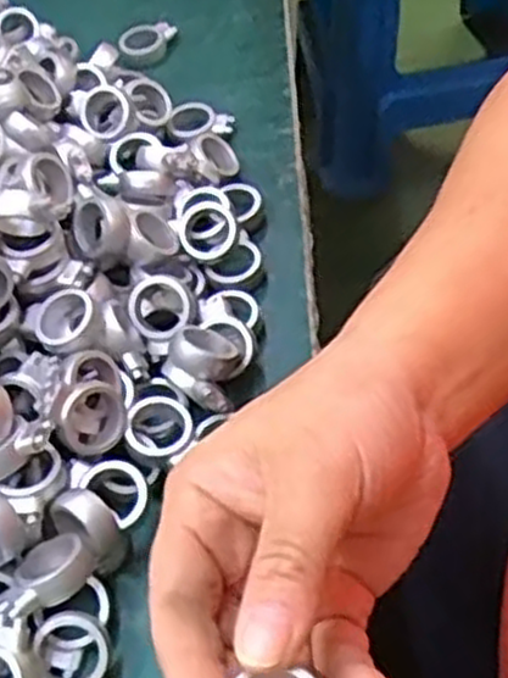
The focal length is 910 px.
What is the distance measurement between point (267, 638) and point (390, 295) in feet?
0.416

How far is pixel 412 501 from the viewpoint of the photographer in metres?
0.280

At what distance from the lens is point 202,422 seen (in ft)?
1.146

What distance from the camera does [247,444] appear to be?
0.267m

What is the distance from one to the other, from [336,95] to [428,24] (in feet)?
1.246

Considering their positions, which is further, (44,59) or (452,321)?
(44,59)

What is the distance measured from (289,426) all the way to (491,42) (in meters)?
1.384

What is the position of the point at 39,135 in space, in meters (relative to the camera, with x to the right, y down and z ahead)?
(-0.093, -0.088, 0.391)

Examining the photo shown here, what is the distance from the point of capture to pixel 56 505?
0.315 metres

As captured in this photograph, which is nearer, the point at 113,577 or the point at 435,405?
the point at 435,405

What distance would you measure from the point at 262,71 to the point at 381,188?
807 mm

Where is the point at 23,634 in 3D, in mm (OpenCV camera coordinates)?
(-73, 94, 288)

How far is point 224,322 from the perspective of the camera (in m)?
0.365

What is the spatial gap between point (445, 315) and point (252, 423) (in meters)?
0.075

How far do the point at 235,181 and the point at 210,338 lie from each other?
0.103 meters

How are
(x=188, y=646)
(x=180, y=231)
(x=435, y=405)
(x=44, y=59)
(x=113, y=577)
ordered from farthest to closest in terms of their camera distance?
1. (x=44, y=59)
2. (x=180, y=231)
3. (x=113, y=577)
4. (x=435, y=405)
5. (x=188, y=646)

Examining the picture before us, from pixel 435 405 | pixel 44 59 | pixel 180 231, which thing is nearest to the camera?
pixel 435 405

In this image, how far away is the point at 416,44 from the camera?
1422 mm

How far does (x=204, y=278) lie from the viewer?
0.393 metres

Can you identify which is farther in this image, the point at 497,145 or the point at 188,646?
the point at 497,145

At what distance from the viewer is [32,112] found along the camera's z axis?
408 millimetres

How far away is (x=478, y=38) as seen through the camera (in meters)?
1.470

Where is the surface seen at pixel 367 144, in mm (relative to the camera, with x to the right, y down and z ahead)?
(150, -258, 1212)
